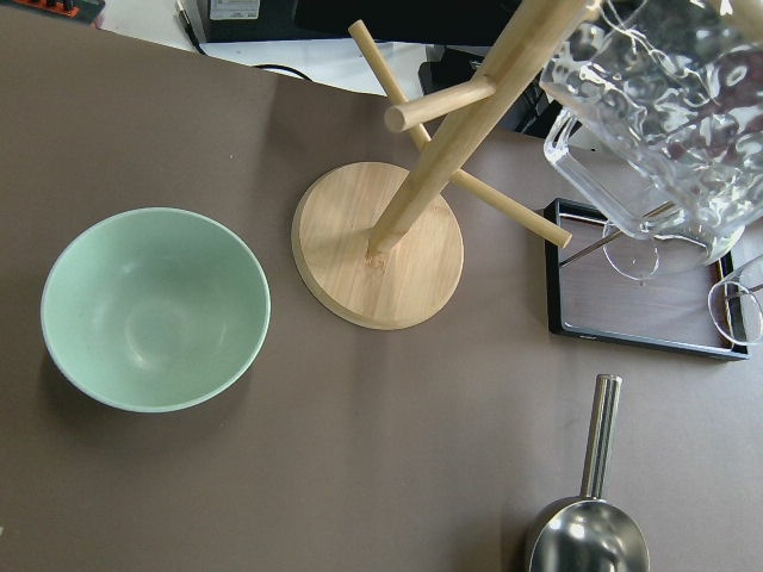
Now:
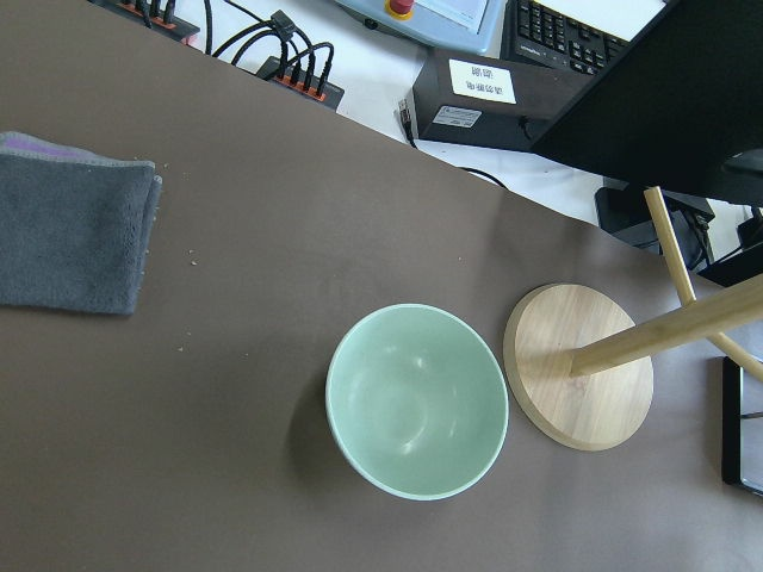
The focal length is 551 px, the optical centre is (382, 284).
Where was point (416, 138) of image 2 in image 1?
[204, 42]
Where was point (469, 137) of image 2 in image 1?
[263, 31]
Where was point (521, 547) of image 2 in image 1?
[328, 438]
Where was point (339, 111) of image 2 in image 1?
[102, 25]
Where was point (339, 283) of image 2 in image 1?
[84, 205]
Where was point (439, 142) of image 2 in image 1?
[232, 42]
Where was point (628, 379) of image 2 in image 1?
[434, 249]
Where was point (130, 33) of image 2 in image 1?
out of view
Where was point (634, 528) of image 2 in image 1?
[455, 395]
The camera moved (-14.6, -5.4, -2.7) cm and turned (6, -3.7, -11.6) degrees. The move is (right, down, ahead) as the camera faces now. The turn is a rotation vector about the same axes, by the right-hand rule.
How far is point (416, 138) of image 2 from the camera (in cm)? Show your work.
Match in image 1: (204, 42)
Lens distortion: small
Without the rotation = (204, 42) rotated by (-6, 3.7, 11.6) degrees = (292, 86)
Disparity in x = 292 − 416 = -124 px
Pixels from centre = 292 − 382 = -90 px
Depth = (focal length × move right − pixels from centre × move ahead) ÷ disparity = (551 × (-14.6) − (-90) × (-2.7)) ÷ (-124) = (-8044.6 − 243) ÷ (-124) = -8287.6 ÷ (-124) = 66.8 cm
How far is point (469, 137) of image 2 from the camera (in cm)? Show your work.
Match in image 1: (263, 31)
Lens distortion: small
Without the rotation = (263, 31) rotated by (-6, 3.7, 11.6) degrees = (348, 85)
Disparity in x = 348 − 469 = -121 px
Pixels from centre = 348 − 382 = -34 px
Depth = (focal length × move right − pixels from centre × move ahead) ÷ disparity = (551 × (-14.6) − (-34) × (-2.7)) ÷ (-121) = (-8044.6 − 91.8) ÷ (-121) = -8136.4 ÷ (-121) = 67.2 cm
